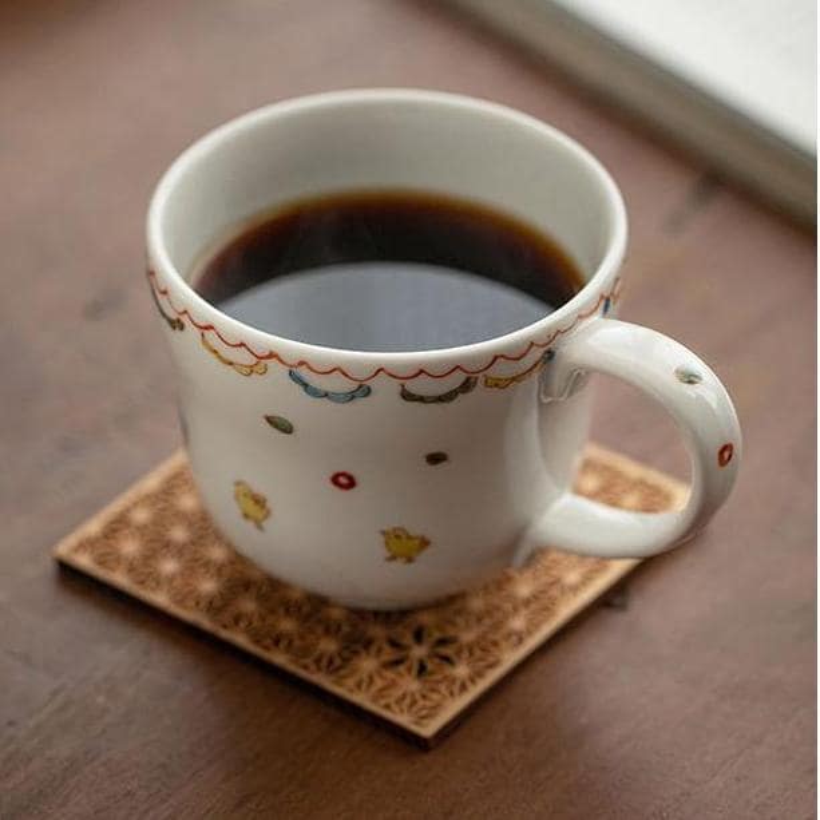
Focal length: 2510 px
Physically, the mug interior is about 0.085 m in length.
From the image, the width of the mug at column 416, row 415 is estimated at 0.108 m.
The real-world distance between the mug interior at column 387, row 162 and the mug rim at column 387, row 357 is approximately 0.074 m.
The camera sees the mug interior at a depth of 0.468 m.
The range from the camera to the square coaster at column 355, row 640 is 0.454 m.
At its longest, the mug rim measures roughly 0.082 m.
